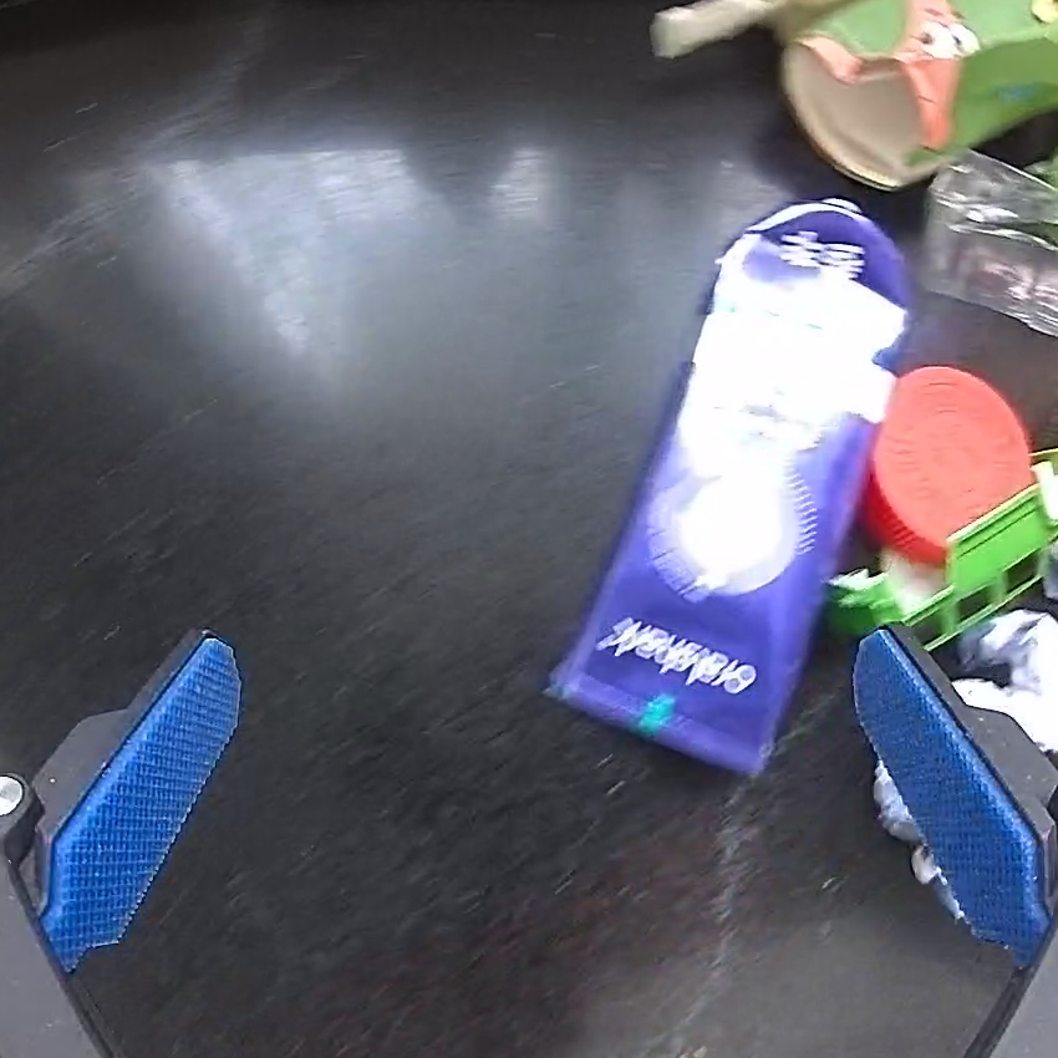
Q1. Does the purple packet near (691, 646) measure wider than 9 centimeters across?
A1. no

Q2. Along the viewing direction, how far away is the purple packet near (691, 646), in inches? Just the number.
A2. 6.9

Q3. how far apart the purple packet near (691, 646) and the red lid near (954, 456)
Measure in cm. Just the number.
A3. 8.6

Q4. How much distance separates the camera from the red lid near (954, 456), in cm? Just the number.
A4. 18.1

